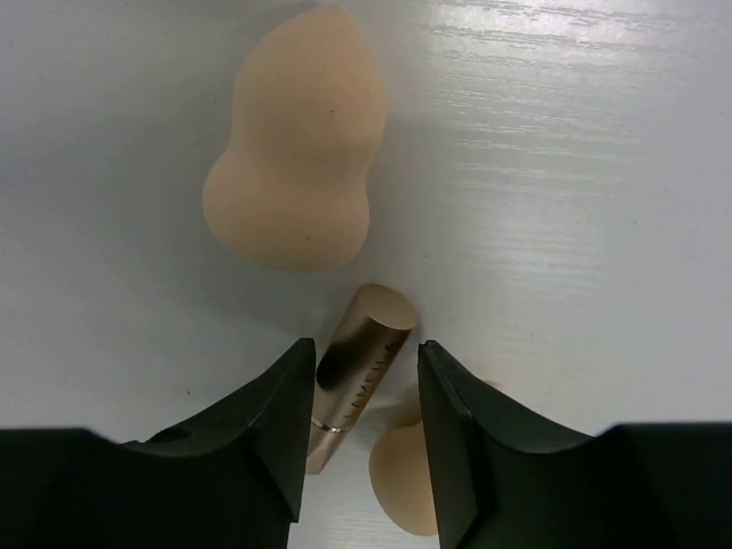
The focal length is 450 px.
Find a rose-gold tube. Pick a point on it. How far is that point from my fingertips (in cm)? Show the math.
Where the fingertips would meet: pixel (365, 345), depth ~ 14.9 cm
Rose-gold tube: pixel (380, 319), depth ~ 12.4 cm
Forward = object depth - fingertip depth = 12.4 - 14.9 = -2.5 cm
Right of the fingertips ~ 0.4 cm
Down from the fingertips ~ -1.1 cm
Distance = sqrt(forward**2 + right**2 + down**2) = sqrt((-2.5)**2 + 0.4**2 + (-1.1)**2) = 2.8 cm
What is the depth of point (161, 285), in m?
0.143
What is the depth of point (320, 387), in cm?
13.8
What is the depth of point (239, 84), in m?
0.094
